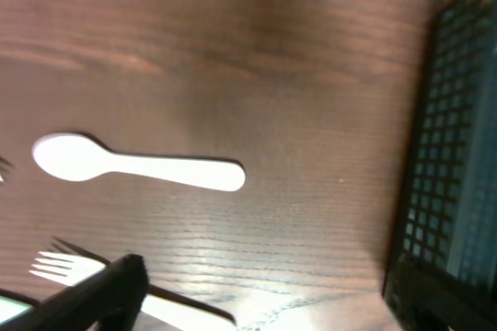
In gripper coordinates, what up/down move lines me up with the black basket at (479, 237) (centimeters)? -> The gripper should go 9.6 centimeters down.
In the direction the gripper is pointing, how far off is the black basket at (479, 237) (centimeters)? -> About 13.2 centimeters, forward only.
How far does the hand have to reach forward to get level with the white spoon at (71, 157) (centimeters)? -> Roughly 13.9 centimeters ahead of the tips.
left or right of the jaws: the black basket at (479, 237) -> Right.
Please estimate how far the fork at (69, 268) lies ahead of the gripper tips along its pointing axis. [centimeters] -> The fork at (69, 268): 10.3 centimeters.
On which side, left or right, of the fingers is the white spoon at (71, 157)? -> Left for the white spoon at (71, 157).
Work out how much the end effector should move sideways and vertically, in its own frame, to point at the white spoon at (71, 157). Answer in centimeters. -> You'd move 15.3 centimeters left and 2.4 centimeters down.
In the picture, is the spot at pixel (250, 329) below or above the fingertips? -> The spot at pixel (250, 329) appears below the fingertips in the picture.
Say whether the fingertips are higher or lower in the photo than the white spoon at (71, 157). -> In the photo, the fingertips appear lower than the white spoon at (71, 157).
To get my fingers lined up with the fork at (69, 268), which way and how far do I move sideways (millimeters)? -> Just about 157 millimeters left.
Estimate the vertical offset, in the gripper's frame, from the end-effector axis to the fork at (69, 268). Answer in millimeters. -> Go 103 millimeters down.
